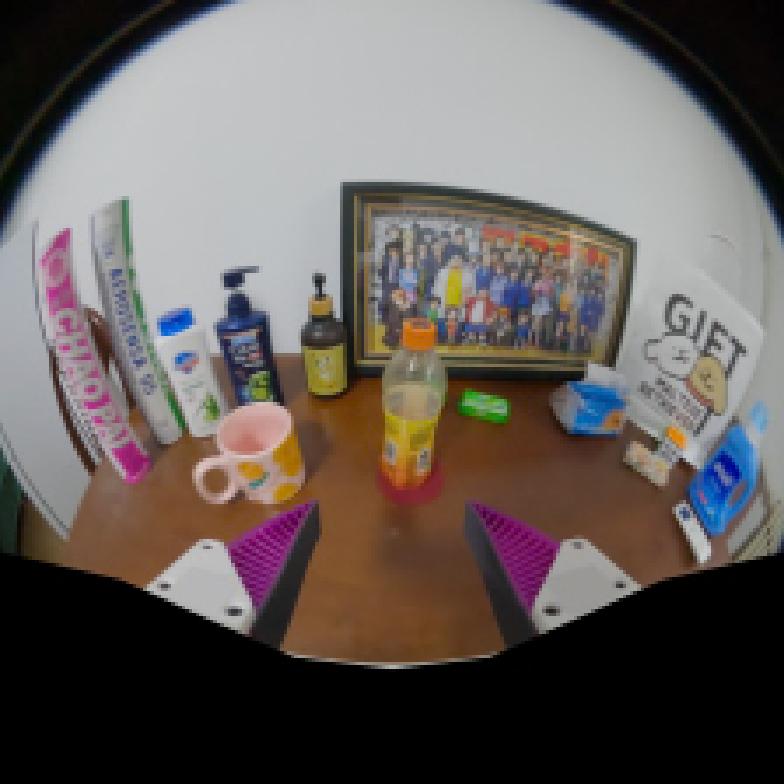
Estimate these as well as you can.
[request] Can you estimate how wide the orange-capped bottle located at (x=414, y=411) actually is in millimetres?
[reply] 57 mm wide.
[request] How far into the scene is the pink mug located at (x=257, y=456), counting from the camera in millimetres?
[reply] It's roughly 291 mm from the lens.
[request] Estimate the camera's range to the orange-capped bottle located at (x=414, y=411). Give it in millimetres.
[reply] 286 mm.
